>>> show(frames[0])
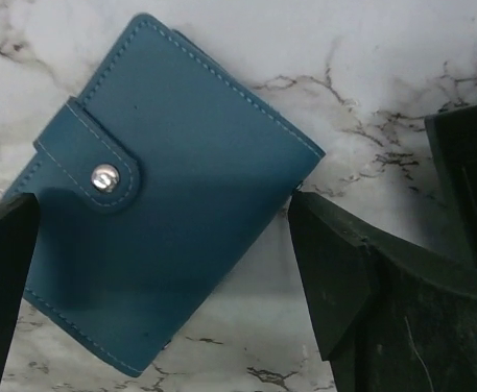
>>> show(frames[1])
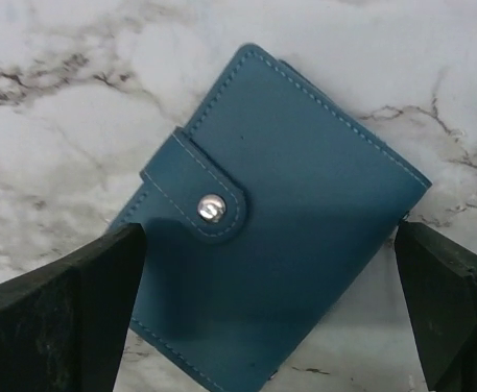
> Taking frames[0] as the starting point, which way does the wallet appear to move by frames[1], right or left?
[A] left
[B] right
[B] right
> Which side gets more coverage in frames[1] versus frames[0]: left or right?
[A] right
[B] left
[B] left
